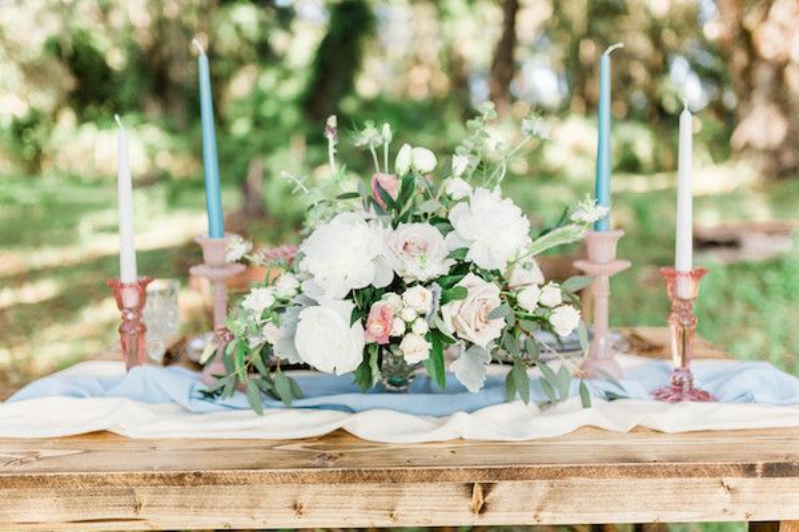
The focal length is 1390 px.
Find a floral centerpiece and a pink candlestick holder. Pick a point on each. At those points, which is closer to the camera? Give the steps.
Floral centerpiece: at (410, 277), depth ~ 175.4 cm
Pink candlestick holder: at (601, 294), depth ~ 197.2 cm
Compare the depths: 175.4 < 197.2
Closer: floral centerpiece
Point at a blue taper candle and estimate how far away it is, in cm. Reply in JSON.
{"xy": [208, 150], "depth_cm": 194.3}
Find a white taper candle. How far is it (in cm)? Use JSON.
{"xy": [685, 194], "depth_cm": 190.1}
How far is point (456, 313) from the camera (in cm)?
173.3
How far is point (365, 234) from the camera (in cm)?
174.6
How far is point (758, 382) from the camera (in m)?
1.955
